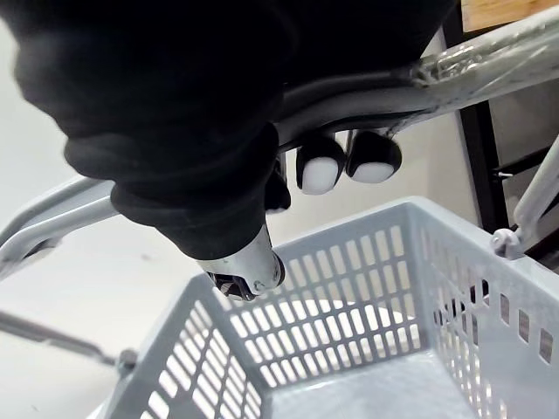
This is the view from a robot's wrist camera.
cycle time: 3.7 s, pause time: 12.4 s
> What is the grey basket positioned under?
The grey basket is under the black ribbed part of the robot.
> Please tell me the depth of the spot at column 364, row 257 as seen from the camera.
I'd say 31.6 centimetres.
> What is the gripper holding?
Nothing that can be seen
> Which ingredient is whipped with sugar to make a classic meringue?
Egg whites
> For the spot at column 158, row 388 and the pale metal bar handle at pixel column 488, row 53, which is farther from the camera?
The spot at column 158, row 388 is the farther one.
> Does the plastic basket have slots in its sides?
Yes, its sides are covered in rows of slots.
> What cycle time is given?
The cycle time given is 3.7 s.
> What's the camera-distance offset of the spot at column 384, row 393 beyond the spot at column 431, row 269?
About 4.9 centimetres.
